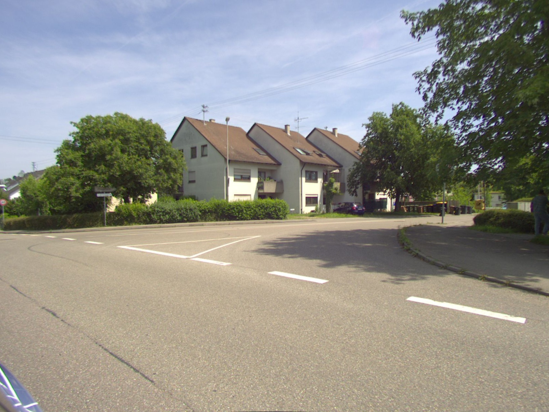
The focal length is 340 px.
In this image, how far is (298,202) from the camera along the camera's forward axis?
39.0 m

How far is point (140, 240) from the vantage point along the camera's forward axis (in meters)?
15.5

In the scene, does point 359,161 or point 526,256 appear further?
point 359,161

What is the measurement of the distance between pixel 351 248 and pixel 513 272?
456cm

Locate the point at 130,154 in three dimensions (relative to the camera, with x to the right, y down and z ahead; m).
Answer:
(-11.72, -4.08, 27.88)

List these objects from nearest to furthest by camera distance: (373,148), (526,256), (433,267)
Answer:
(433,267), (526,256), (373,148)

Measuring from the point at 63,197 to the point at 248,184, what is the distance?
1793 cm

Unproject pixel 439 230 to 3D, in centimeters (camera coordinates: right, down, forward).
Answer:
(723, 105, 1502)

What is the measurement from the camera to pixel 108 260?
9603 mm

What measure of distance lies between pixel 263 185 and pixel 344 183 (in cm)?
1184

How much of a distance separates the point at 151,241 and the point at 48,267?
5.97 metres

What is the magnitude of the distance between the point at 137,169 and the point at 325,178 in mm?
24862

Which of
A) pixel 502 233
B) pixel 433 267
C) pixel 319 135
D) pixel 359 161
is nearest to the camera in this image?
pixel 433 267

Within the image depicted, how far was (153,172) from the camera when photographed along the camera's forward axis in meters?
28.9

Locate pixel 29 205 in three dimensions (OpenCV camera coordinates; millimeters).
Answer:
(-29398, -32, 41100)

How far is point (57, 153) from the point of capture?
97.2ft

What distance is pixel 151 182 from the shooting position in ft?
90.9

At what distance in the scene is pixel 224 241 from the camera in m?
13.5

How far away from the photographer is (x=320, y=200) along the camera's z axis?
41830 mm

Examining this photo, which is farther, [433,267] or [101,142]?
[101,142]

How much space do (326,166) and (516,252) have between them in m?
31.8

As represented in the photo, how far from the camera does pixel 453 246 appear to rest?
10.7m

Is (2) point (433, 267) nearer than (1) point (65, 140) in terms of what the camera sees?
Yes
